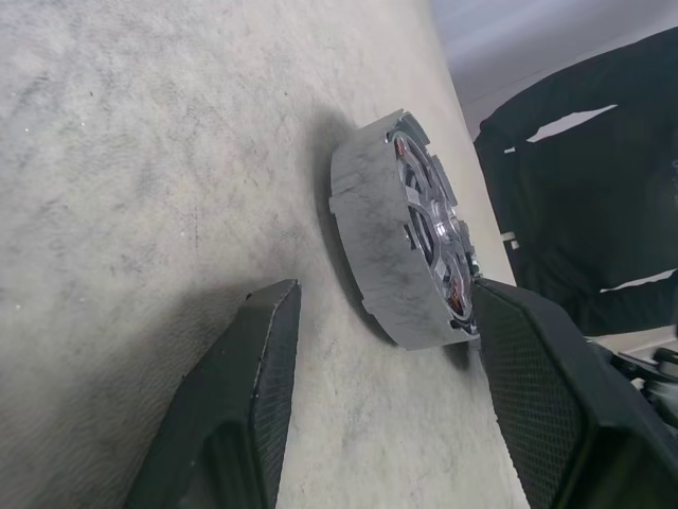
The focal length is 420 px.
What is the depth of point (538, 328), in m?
0.07
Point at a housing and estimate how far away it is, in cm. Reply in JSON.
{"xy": [408, 255], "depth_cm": 13.3}
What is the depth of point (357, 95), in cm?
21.2
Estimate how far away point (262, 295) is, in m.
0.10
